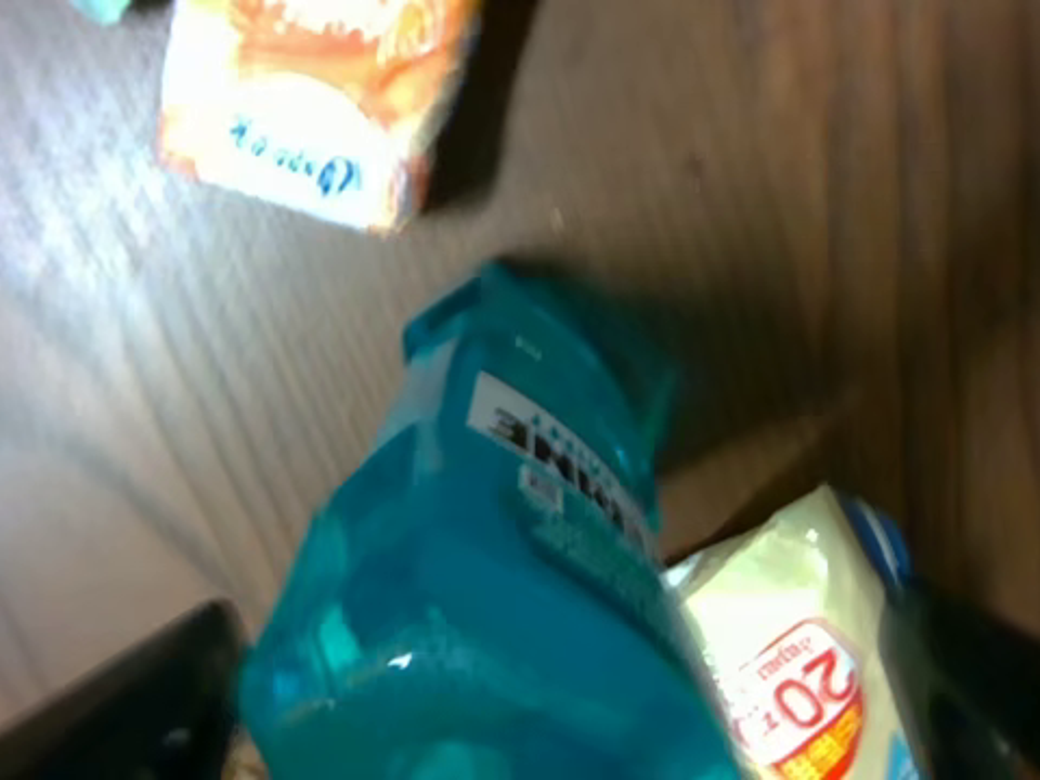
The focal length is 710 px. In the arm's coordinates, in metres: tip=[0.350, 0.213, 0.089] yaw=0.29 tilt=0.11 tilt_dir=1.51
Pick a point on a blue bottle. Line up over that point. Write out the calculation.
Blue bottle: at (475, 651)
Going straight down, the gripper lands at: (542, 644)
Error right in the image ≈ -0.007 m
Error up in the image ≈ 0.016 m
Image right, in the arm's axes = (cos(yaw), sin(yaw)) = (cos(0.29), sin(0.29)) = (0.958, 0.286)
Image up, in the arm's axes = (-sin(yaw), cos(yaw)) = (-0.286, 0.958)
Move = error right × image right + error up × image up = -0.007 × (0.958, 0.286) + 0.016 × (-0.286, 0.958) = (-0.011, 0.013) m
New position = tip + move = (0.350, 0.213) + (-0.011, 0.013) = (0.339, 0.226) m
Distance to move = √((-0.011)² + 0.013²) = 0.017 m
Lined up before the move (within 0.02 m)? 0.017 < 0.02, so yes
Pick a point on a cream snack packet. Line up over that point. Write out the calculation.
Cream snack packet: at (306, 89)
Going straight down, the gripper lands at: (542, 644)
Error right in the image ≈ -0.043 m
Error up in the image ≈ 0.076 m
Image right, in the arm's axes = (cos(yaw), sin(yaw)) = (cos(0.29), sin(0.29)) = (0.958, 0.286)
Image up, in the arm's axes = (-sin(yaw), cos(yaw)) = (-0.286, 0.958)
Move = error right × image right + error up × image up = -0.043 × (0.958, 0.286) + 0.076 × (-0.286, 0.958) = (-0.063, 0.061) m
New position = tip + move = (0.350, 0.213) + (-0.063, 0.061) = (0.287, 0.274) m
Distance to move = √((-0.063)² + 0.061²) = 0.088 m
Lined up before the move (within 0.02 m)? 0.088 ≥ 0.02, so no
